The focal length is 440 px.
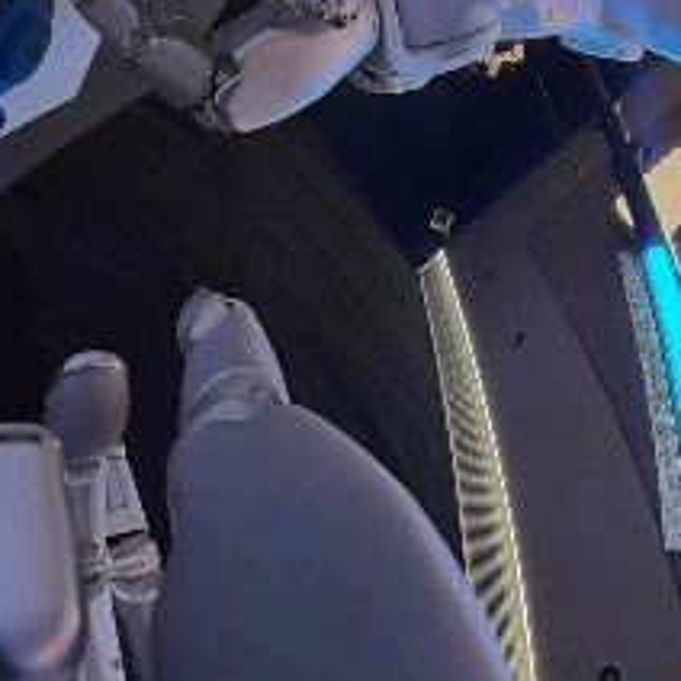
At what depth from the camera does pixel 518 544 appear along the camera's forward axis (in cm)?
174.0

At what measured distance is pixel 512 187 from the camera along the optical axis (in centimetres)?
301.7

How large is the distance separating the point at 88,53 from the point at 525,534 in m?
1.94

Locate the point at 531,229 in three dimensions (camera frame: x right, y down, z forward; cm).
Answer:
(120.5, -57.5, 267.4)

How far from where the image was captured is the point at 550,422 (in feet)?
6.36

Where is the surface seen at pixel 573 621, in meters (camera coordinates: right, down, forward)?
(0.928, 0.763, 1.406)

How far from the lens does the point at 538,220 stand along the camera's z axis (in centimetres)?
267.0

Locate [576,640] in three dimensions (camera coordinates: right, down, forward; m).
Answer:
(0.924, 0.796, 1.349)

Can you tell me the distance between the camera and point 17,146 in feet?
0.97

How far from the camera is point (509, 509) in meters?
1.86

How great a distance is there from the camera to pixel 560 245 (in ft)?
7.98

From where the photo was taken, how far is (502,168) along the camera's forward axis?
9.906 ft

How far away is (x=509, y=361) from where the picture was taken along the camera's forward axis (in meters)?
2.30
